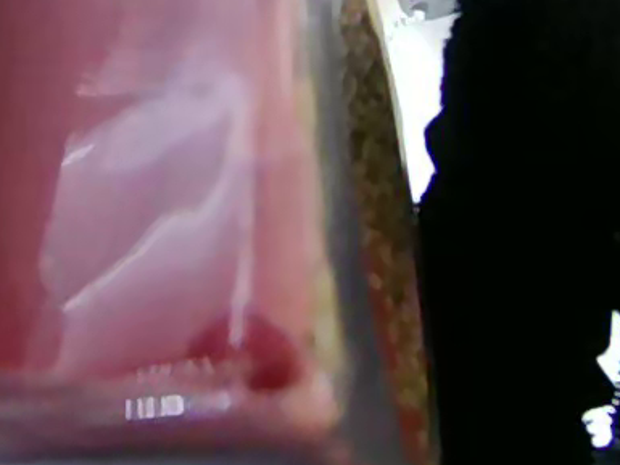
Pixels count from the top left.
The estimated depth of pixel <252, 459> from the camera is 2.7 inches.
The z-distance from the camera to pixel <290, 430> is 2.6 inches.
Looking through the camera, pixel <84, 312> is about 2.8 inches away.
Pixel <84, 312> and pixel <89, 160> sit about 0.5 inches from each other.
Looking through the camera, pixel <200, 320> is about 2.7 inches away.
